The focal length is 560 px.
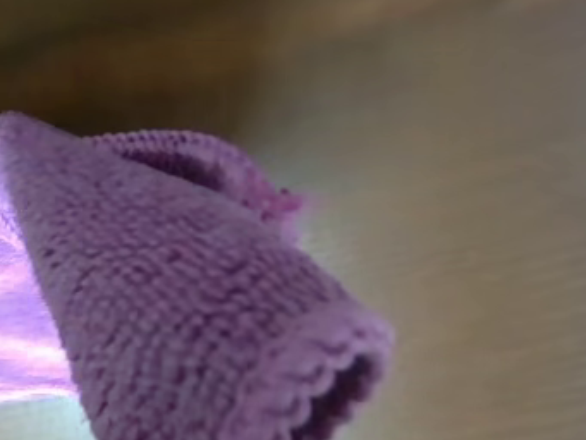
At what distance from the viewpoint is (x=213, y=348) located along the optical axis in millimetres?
71

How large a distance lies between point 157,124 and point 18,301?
6.8 cm

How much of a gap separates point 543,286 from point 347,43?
0.324 ft

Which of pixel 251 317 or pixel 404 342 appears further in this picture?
pixel 404 342

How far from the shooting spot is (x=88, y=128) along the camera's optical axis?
0.457ft

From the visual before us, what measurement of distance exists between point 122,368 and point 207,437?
1.5 cm

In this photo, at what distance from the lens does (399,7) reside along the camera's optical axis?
0.455 ft

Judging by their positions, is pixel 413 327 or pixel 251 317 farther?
pixel 413 327

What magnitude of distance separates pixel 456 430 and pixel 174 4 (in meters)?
0.173

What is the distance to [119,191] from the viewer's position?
0.096 metres

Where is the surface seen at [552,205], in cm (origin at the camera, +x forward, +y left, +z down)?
(17.2, -7.1, -0.4)

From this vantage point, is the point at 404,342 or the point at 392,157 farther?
the point at 404,342

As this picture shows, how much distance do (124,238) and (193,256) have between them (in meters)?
0.014

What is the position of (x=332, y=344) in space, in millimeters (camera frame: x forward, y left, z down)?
(73, -5, 16)

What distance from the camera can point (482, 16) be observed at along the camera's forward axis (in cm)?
14.3

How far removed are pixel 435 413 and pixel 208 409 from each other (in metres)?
0.157

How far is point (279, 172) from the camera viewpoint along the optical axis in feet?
0.506

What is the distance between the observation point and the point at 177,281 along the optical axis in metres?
0.077

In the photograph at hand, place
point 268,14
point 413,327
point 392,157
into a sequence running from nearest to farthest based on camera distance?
point 268,14 → point 392,157 → point 413,327

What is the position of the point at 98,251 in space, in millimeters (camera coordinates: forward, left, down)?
(85, 31, 5)

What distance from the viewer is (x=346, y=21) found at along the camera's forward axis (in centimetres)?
13.8

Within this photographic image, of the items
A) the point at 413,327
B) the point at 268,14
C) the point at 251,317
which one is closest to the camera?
the point at 251,317

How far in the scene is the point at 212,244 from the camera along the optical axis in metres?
0.082
